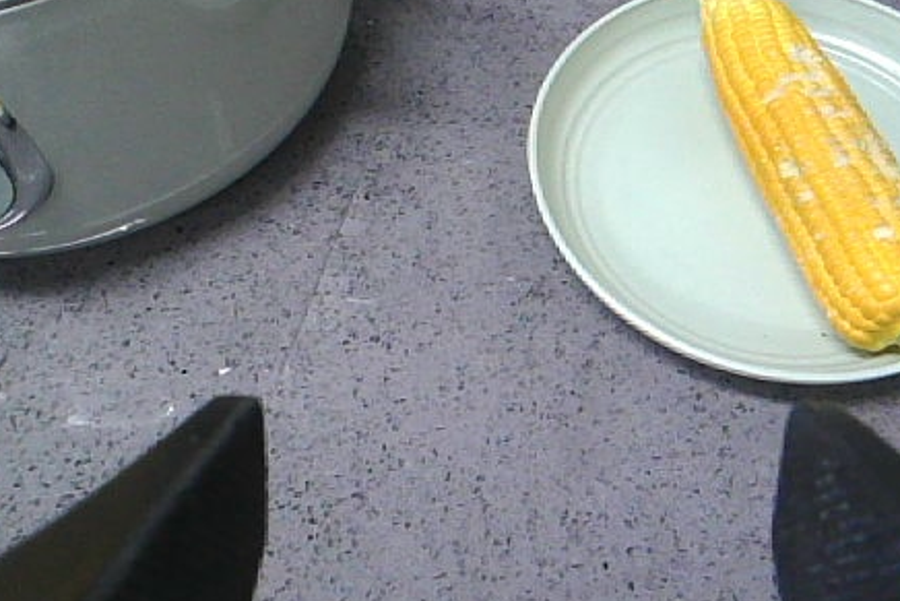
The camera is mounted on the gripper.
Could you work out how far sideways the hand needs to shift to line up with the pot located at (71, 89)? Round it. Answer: Left: 6 inches
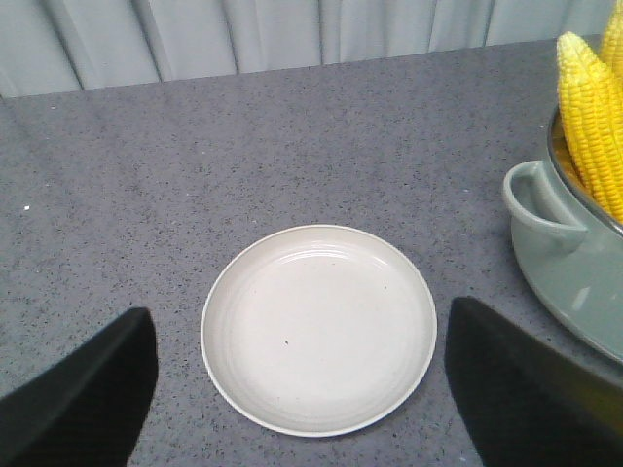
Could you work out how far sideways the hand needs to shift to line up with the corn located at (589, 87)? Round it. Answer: Right: 8 inches
